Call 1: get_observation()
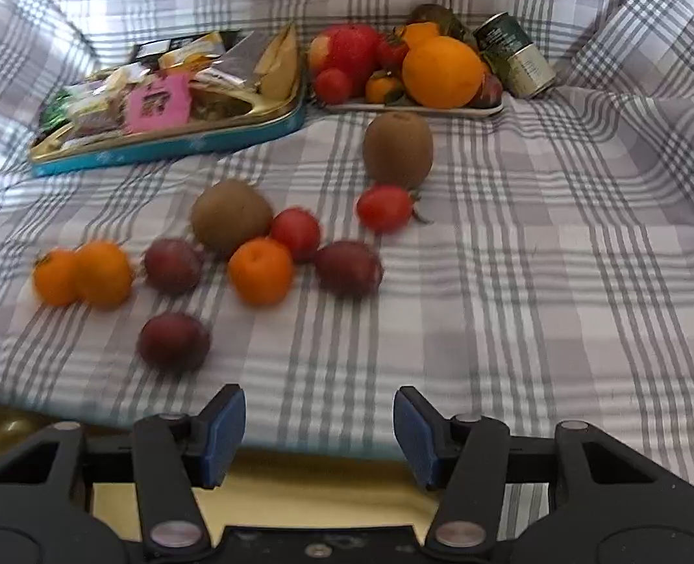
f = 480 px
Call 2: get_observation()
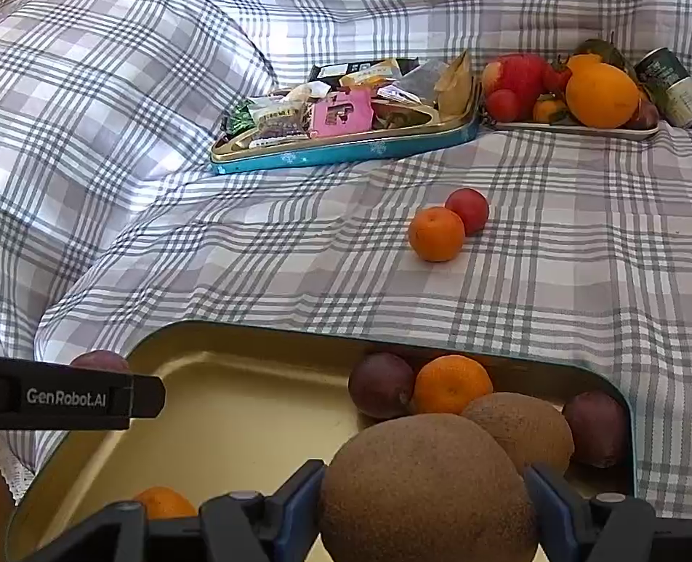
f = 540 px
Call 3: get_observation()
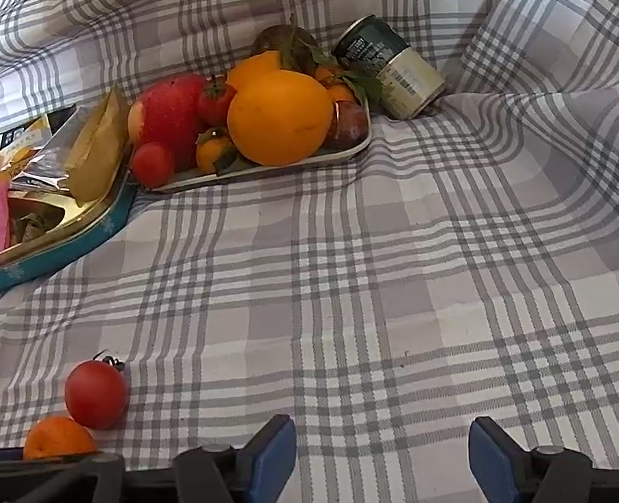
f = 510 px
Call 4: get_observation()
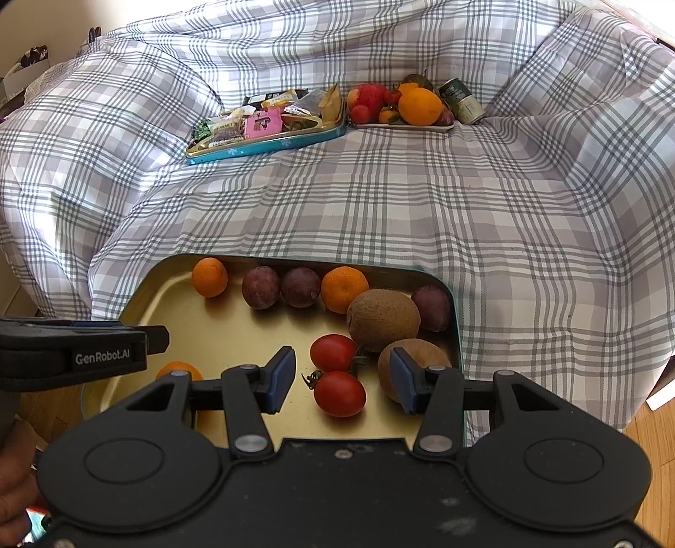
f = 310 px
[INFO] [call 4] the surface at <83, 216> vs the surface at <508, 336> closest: the surface at <508, 336>
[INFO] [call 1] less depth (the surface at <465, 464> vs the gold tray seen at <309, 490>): the surface at <465, 464>
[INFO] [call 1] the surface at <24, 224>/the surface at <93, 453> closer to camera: the surface at <93, 453>
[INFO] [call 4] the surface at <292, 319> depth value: 29.0 centimetres
